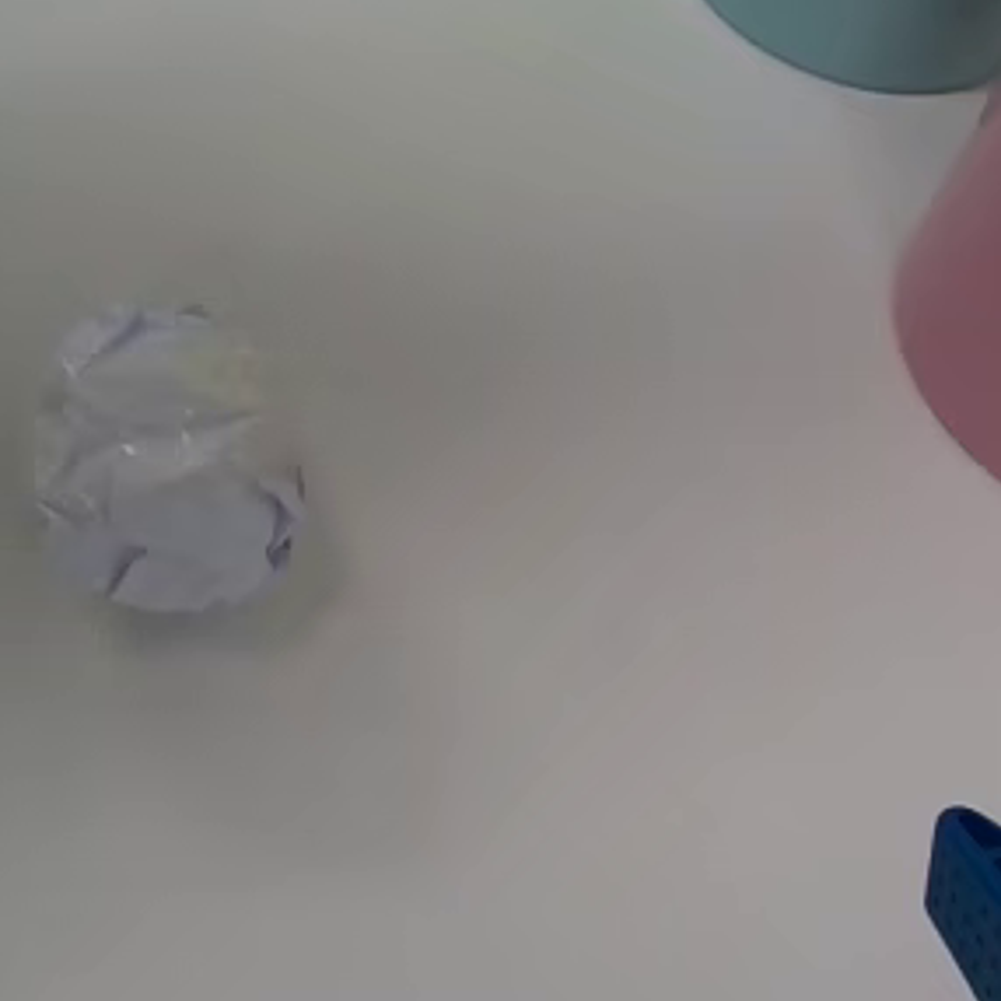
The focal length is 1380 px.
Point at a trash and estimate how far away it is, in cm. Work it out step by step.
Position in the image: (155, 460)
Endpoints: (169, 313), (169, 610)
Apparent span = 610 - 313 = 297 px
Actual span ≈ 7.5 cm
Distance from the camera = focal length · actual span / apparent span = 1380 · 7.5 / 297 = 34.8 cm
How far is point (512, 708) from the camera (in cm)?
37.3
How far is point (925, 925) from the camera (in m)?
0.35
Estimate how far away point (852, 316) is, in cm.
45.5
